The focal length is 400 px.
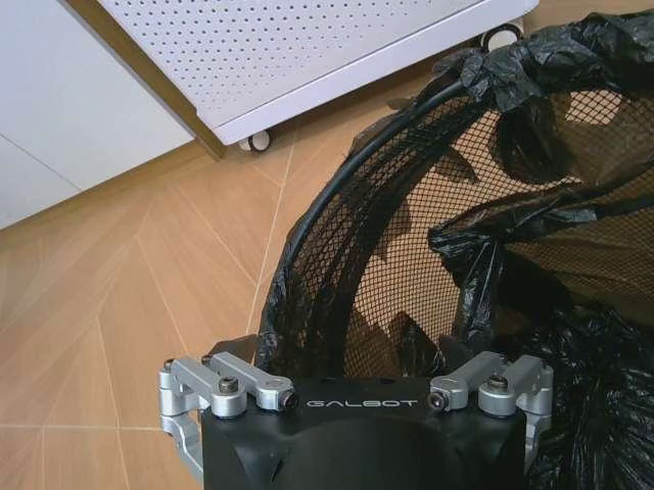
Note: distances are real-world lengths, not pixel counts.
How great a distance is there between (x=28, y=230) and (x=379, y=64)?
1.246m

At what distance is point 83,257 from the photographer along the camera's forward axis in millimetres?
957

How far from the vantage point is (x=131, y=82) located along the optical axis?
0.729 m

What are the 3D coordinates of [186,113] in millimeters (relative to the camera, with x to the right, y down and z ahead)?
(-280, -276, 788)

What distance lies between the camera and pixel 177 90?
75.9 cm

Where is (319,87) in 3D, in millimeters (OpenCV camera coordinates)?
(-16, -275, 661)

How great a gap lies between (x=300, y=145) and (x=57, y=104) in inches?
19.37

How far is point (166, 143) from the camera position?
85.1cm

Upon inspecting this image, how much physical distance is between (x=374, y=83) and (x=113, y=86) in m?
0.481

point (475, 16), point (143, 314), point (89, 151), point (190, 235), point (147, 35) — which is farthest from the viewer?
point (89, 151)

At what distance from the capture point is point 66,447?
0.615 meters

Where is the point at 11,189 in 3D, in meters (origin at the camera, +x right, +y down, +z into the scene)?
(-0.811, -0.165, 1.019)

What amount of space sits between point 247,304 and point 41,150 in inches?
26.86

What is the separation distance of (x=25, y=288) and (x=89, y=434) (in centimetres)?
63.4

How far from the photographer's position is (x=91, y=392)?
65.9 centimetres

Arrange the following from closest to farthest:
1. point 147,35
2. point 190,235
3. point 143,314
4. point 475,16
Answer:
point 475,16 → point 147,35 → point 143,314 → point 190,235

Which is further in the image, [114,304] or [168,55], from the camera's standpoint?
[114,304]

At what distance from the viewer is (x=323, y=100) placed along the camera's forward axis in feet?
2.239

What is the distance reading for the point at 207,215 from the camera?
772 millimetres

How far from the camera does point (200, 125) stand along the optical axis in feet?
2.681

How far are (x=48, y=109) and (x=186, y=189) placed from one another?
0.986 feet

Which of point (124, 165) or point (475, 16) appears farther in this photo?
point (124, 165)

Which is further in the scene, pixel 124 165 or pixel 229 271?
pixel 124 165
